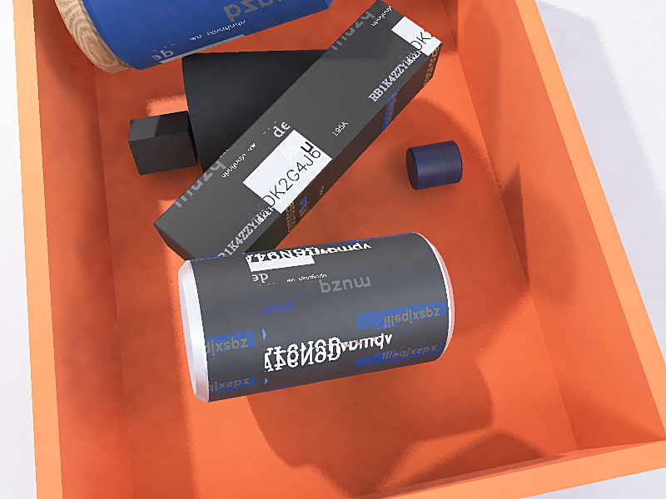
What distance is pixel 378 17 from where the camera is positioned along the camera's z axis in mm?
389

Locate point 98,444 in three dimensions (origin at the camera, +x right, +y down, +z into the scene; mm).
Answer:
(-127, 106, 360)

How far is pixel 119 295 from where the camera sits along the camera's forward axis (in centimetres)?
44.9

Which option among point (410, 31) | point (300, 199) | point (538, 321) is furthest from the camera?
point (538, 321)

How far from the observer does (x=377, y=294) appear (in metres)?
0.298

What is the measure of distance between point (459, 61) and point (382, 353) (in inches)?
11.58

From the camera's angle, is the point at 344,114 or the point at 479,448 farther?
the point at 479,448

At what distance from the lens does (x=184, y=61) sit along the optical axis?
0.411 m

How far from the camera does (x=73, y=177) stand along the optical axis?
0.403 meters

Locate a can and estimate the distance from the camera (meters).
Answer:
[313, 313], 0.289 meters

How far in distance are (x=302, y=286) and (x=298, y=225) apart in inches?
7.04

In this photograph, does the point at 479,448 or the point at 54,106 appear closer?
the point at 54,106

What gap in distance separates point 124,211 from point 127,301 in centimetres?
6.6

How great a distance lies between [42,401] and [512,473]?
221mm

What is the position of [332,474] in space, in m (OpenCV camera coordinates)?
(0.000, 0.140, 0.413)

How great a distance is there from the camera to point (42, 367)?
0.317 m

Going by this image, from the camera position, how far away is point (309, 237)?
465 millimetres

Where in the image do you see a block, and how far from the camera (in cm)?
(162, 142), 44.9 cm

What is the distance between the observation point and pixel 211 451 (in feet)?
1.369
